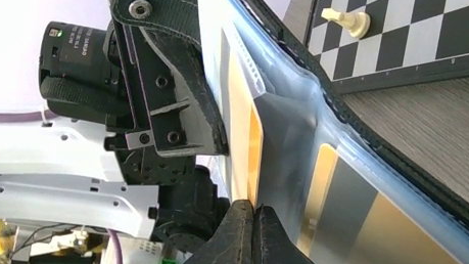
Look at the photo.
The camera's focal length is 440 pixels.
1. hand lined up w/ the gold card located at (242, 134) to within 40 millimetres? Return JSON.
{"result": true}
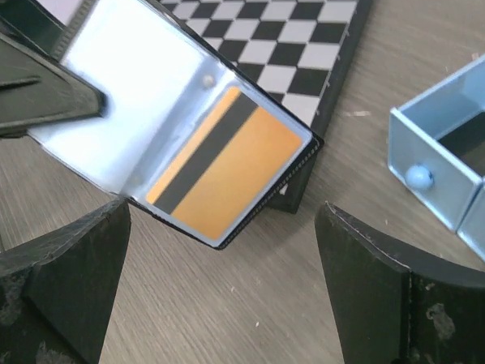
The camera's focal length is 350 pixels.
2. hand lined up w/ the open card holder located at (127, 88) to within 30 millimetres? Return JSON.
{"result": false}
